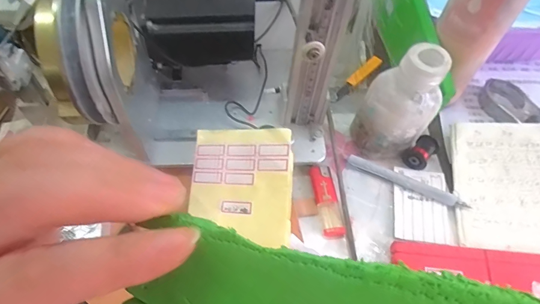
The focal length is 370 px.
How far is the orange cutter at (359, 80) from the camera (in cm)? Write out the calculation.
Edges: (331, 100), (380, 58)
Real size parallel to the image plane ≈ 8.6 cm
Size in pixels = √((380 - 331)² + (100 - 58)²) = 65 px
Depth = focal length × real size / size in pixels = 370 × 8.6 / 65 = 49.0 cm
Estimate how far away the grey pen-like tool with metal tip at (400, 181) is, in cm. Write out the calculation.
Edges: (347, 158), (468, 208)
Real size parallel to the image plane ≈ 14.4 cm
Size in pixels = √((468 - 347)² + (208 - 158)²) = 131 px
Depth = focal length × real size / size in pixels = 370 × 14.4 / 131 = 40.7 cm
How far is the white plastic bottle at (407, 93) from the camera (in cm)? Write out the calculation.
Edges: (441, 47), (362, 155)
Real size parallel to the image plane ≈ 14.2 cm
Size in pixels = √((441 - 362)² + (155 - 47)²) = 134 px
Depth = focal length × real size / size in pixels = 370 × 14.2 / 134 = 39.2 cm
